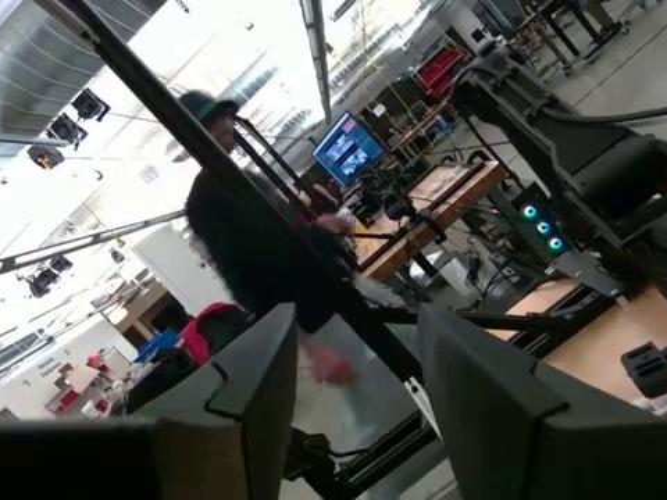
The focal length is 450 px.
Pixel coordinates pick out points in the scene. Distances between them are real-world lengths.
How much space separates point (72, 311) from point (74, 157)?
6.231 feet

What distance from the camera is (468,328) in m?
0.090

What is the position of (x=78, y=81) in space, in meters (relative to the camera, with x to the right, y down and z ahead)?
(-1.470, -0.973, 2.531)

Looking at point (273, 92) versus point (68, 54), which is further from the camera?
point (273, 92)

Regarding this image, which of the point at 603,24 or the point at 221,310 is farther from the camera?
the point at 603,24

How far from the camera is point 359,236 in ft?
8.104

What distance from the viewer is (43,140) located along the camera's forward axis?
317.2cm

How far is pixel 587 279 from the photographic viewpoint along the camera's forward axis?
2.378 ft

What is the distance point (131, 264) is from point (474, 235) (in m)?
3.633

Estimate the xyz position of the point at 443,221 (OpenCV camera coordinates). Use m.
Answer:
(0.458, -0.119, 1.889)

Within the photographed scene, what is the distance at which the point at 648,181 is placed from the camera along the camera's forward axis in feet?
1.183

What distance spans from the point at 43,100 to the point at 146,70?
90.71 inches

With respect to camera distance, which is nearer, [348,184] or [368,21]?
[348,184]

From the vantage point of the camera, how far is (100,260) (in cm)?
481.0

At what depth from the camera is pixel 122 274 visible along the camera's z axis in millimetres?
4859

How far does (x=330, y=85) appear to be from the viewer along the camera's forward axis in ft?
15.422

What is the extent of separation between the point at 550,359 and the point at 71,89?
111.34 inches

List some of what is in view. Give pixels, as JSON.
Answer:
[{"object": "person", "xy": [253, 238]}]
